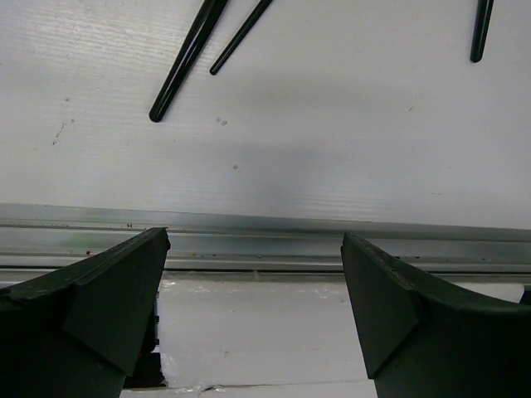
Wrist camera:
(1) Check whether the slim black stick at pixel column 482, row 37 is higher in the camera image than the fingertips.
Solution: Yes.
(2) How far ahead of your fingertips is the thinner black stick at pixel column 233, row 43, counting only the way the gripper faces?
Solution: 16.6cm or so.
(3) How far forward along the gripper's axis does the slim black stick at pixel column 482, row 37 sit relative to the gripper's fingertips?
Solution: 19.1cm from the fingertips.
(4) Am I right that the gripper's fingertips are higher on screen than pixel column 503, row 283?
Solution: Yes.
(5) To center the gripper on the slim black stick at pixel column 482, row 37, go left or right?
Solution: The slim black stick at pixel column 482, row 37? right.
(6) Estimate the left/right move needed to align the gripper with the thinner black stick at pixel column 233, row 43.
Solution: For the thinner black stick at pixel column 233, row 43: 2.0cm left.
